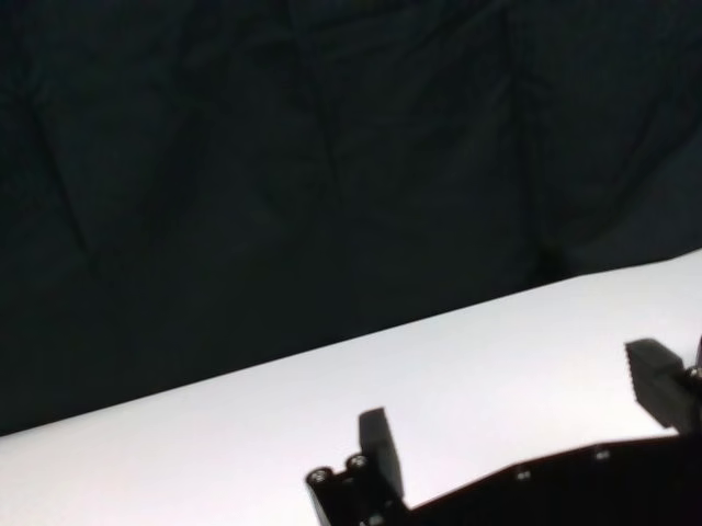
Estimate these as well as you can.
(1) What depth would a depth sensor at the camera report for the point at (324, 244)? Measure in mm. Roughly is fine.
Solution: Approx. 559 mm.
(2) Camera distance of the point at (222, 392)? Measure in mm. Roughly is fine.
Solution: Approx. 569 mm.
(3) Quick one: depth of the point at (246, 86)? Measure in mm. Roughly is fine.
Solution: Approx. 503 mm.
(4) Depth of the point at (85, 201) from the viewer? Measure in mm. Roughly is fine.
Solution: Approx. 525 mm.
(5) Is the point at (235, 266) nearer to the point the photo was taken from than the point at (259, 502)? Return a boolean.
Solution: False
